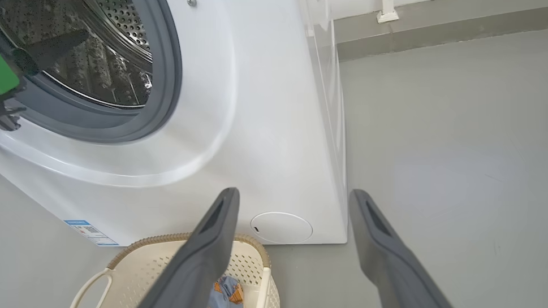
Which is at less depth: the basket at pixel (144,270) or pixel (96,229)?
The basket at pixel (144,270) is closer.
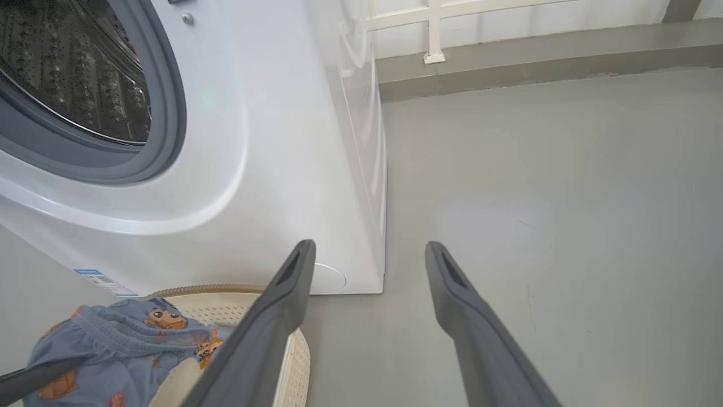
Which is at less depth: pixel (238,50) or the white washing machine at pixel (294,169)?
Pixel (238,50) is closer.
